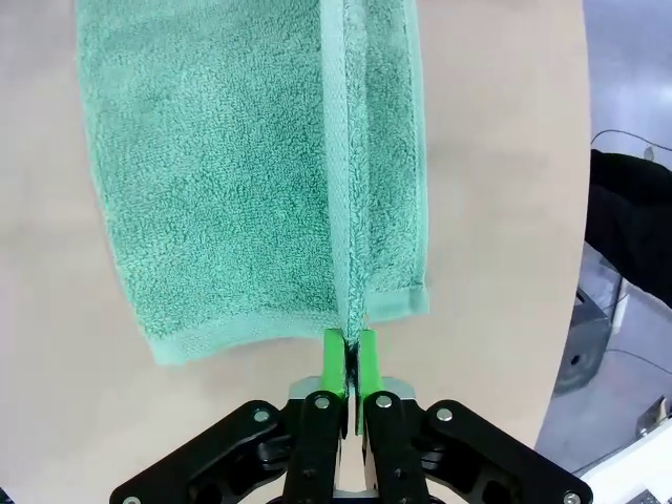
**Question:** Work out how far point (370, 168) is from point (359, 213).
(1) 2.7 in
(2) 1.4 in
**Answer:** (1) 2.7 in

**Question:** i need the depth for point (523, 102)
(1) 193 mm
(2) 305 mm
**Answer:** (1) 193 mm

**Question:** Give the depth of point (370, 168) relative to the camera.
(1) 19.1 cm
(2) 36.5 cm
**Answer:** (1) 19.1 cm

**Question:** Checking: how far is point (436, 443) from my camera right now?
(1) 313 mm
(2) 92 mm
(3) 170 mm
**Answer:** (2) 92 mm

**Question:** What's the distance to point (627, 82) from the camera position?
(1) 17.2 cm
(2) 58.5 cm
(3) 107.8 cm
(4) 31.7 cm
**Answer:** (3) 107.8 cm

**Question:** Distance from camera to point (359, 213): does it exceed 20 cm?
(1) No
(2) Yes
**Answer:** (1) No

